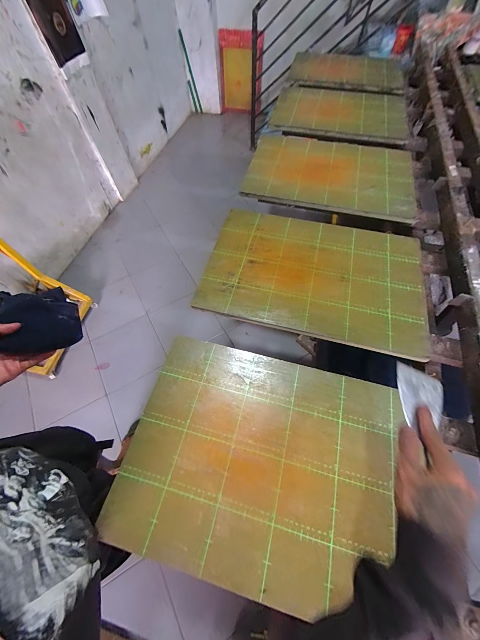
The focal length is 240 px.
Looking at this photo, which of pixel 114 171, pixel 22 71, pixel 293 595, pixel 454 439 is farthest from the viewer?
pixel 114 171

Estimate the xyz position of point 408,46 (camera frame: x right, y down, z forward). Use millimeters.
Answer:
(1073, -1746, 1551)

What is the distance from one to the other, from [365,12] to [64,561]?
2.744 metres

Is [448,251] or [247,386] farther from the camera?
[448,251]

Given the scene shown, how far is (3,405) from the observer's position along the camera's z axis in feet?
4.246

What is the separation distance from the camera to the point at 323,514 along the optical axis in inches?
16.95

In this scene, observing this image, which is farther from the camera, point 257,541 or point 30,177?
point 30,177

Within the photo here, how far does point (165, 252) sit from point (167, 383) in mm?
1549

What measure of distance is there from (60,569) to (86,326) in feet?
5.433

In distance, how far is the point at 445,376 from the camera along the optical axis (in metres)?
0.560

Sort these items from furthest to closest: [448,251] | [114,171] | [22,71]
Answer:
[114,171] > [22,71] > [448,251]

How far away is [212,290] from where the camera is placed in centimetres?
66.5

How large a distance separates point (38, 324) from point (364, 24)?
2.534 meters

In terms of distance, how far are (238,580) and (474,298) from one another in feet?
2.454

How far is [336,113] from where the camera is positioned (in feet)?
3.476

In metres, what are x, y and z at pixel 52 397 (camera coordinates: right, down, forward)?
(-1.067, 0.439, 1.381)

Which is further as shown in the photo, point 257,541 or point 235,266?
point 235,266

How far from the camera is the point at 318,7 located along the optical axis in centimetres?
156.8

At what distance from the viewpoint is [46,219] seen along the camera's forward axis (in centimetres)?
164.9

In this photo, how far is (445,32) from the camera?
1.448 metres

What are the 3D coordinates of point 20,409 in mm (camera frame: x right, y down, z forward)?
(-1177, 479, 1303)

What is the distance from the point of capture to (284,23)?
5.574 ft

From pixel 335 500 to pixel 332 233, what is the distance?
676 mm
